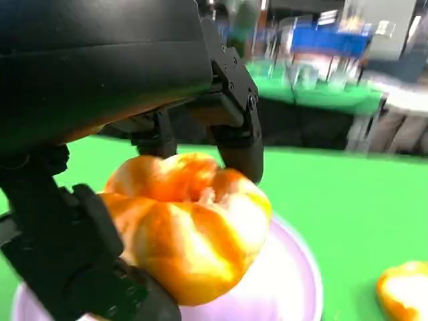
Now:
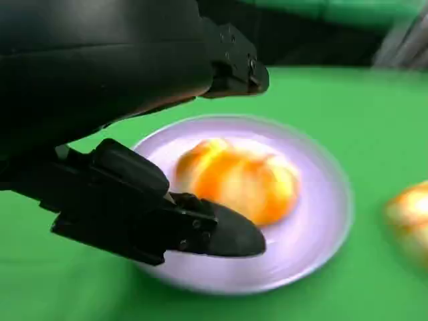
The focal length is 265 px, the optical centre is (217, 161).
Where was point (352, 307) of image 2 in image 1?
out of view
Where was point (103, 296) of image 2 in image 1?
out of view
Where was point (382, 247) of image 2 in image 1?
out of view
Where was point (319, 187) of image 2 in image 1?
[297, 257]
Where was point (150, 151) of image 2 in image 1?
hidden
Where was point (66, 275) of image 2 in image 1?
out of view
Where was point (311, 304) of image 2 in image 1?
out of view
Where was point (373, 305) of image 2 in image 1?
out of view
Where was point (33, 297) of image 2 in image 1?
out of view
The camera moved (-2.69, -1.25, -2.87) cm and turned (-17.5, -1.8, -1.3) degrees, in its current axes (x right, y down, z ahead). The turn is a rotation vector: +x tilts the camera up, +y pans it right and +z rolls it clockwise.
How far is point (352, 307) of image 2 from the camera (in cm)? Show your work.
Same point in image 1: out of view, so can't triangulate
Estimated depth ≈ 18.4 cm
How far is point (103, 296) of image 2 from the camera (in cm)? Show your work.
Same point in image 1: out of view, so can't triangulate
Estimated depth ≈ 17.5 cm
